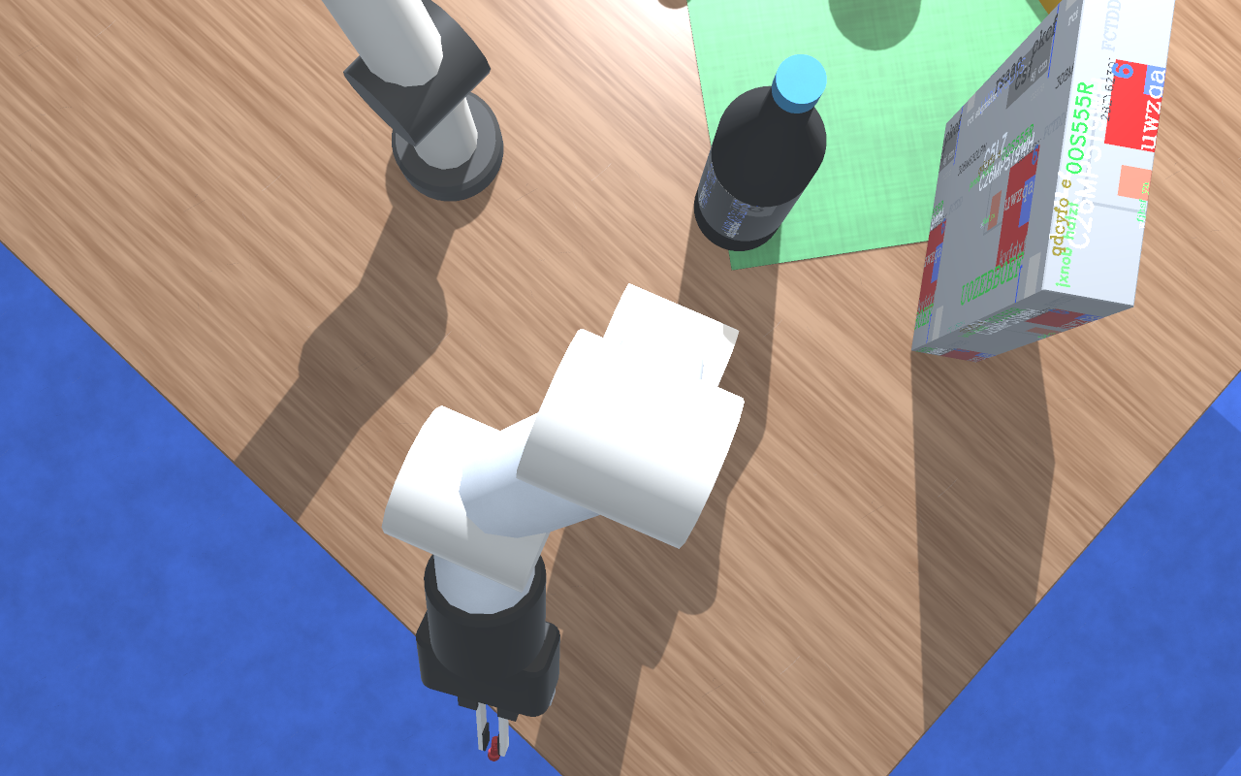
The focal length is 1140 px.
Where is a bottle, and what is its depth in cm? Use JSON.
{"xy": [762, 157], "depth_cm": 75.3}
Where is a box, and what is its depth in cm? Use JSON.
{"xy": [1047, 183], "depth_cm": 70.2}
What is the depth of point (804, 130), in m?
0.74
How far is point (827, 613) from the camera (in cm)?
94.2
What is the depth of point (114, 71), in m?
0.97
